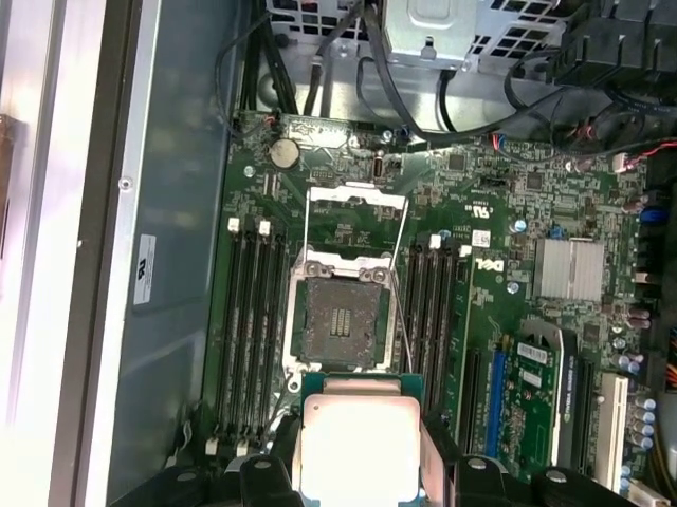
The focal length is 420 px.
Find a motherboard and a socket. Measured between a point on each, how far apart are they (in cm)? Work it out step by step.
Motherboard: pixel (476, 211), depth ≈ 30.1 cm
Socket: pixel (341, 323), depth ≈ 29.3 cm
Difference in the image plane ≈ 12.6 cm
Depth difference = 30.1 − 29.3 = 0.8 cm
Distance = √(difference in the image plane² + depth difference²) = √(12.6² + 0.8²) = 12.6 cm
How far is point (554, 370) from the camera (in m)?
0.229
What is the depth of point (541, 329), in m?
0.254
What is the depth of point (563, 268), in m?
0.292
